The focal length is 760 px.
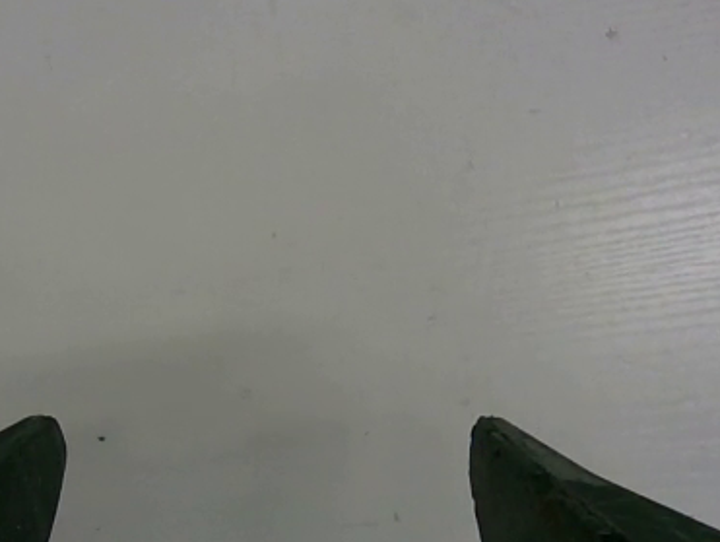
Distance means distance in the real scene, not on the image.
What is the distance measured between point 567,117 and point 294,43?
86mm

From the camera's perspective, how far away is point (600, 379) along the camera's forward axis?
22.6cm

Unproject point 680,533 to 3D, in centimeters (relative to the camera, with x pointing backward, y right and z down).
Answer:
(-8.8, 3.7, 3.0)

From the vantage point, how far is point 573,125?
0.764ft

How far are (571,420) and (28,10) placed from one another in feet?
0.725

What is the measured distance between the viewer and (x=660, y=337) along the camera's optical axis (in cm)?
22.5

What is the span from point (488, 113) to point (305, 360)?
9.2 cm

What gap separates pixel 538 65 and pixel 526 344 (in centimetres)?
8.2

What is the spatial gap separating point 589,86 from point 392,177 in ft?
0.203

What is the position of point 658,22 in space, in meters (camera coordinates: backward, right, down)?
(-0.232, 0.085, -0.070)

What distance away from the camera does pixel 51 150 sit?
0.252m

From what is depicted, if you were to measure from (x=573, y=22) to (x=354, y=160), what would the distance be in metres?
0.074

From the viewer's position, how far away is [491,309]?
23.1cm

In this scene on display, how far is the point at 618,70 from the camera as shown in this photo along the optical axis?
0.233 meters

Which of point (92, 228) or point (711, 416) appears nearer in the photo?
point (711, 416)

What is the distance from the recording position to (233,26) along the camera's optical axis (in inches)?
9.73

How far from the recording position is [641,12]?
0.764 feet

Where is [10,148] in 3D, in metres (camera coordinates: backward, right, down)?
(-0.253, -0.119, -0.042)

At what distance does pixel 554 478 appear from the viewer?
0.353ft
